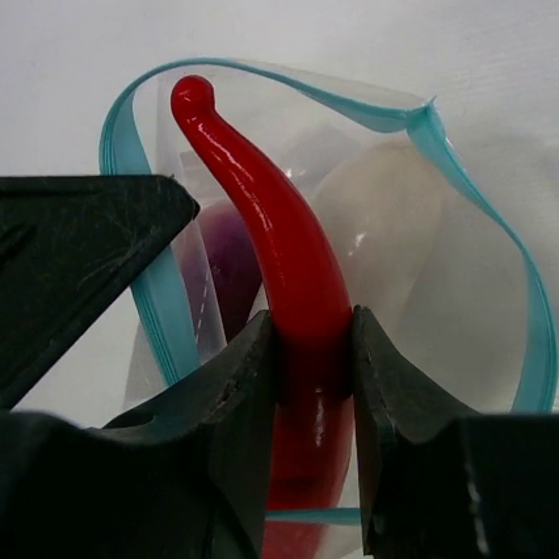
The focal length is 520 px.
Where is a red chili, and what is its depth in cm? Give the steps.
Position in the image: (301, 272)
Opposite edges: (244, 138), (333, 504)
Span in the image = sqrt((333 - 244)^2 + (504 - 138)^2) = 377 px
Real span: about 9.5 cm
Distance from the camera = focal length * real span / span in the image = 520 * 9.5 / 377 = 13.1 cm
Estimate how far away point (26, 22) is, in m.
0.468
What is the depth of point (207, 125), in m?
0.124
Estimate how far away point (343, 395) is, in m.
0.134
